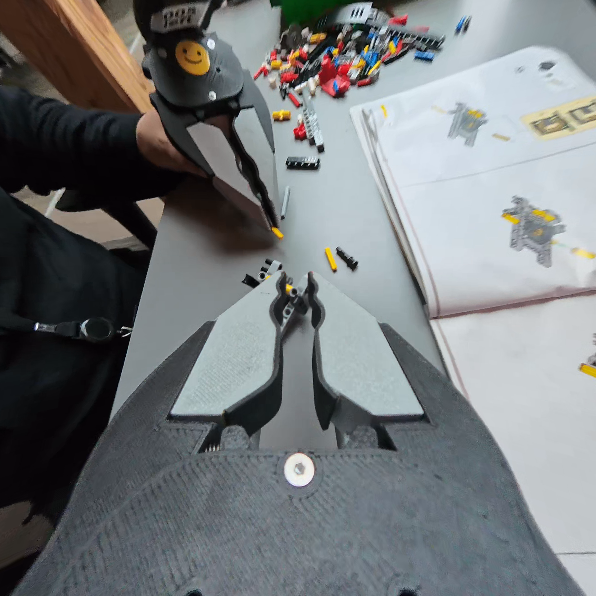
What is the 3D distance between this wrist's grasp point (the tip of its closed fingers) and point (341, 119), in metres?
0.247

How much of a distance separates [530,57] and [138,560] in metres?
0.445

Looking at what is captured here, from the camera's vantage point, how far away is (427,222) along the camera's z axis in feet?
0.666

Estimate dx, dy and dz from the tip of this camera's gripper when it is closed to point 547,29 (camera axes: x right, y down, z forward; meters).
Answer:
(0.266, -0.271, 0.113)

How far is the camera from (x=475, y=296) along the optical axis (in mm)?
171

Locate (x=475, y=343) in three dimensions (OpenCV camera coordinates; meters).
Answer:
(0.119, 0.031, 0.168)

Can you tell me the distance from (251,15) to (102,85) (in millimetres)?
517

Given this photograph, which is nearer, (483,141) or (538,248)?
(538,248)

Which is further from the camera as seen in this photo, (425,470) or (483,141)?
(483,141)

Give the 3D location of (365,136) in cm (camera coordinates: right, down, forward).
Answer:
(7.4, -17.7, 27.3)

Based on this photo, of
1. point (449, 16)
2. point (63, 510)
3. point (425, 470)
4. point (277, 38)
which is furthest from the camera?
point (277, 38)

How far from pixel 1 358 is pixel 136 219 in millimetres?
335

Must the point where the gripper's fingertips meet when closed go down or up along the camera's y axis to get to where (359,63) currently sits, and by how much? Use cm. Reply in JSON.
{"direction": "up", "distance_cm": 27.9}

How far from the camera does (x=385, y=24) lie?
0.322 m

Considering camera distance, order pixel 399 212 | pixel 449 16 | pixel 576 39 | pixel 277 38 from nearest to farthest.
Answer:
pixel 399 212 → pixel 576 39 → pixel 449 16 → pixel 277 38

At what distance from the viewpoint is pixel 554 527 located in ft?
0.416

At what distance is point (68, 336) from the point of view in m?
0.253

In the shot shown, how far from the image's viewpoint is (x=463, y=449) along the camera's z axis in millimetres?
57

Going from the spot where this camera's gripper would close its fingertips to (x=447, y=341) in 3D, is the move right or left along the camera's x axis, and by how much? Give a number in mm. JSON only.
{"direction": "right", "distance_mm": 104}

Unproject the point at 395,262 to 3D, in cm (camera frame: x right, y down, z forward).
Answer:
(8.1, -3.0, 20.9)

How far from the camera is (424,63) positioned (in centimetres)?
29.6

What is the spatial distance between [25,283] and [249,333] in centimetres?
29.5

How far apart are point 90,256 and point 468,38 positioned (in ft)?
1.742

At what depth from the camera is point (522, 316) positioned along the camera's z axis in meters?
0.167

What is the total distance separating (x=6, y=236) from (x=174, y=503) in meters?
0.339

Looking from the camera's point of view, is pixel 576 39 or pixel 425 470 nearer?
pixel 425 470

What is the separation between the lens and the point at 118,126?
28.0 cm
